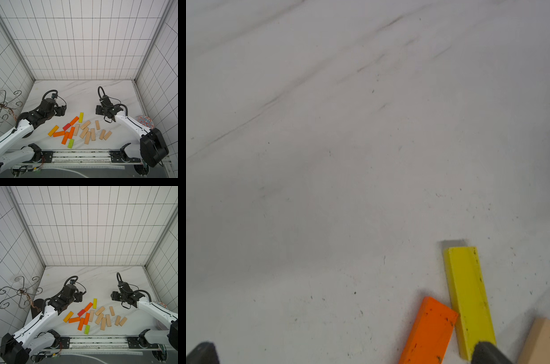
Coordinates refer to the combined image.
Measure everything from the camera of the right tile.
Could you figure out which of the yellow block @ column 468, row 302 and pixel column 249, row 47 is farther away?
pixel column 249, row 47
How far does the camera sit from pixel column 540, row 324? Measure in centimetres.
28.8
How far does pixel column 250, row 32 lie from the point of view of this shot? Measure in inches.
13.2
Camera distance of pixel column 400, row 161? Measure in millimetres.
325
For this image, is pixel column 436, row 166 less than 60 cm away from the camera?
yes
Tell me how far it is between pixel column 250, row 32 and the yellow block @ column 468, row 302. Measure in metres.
0.348
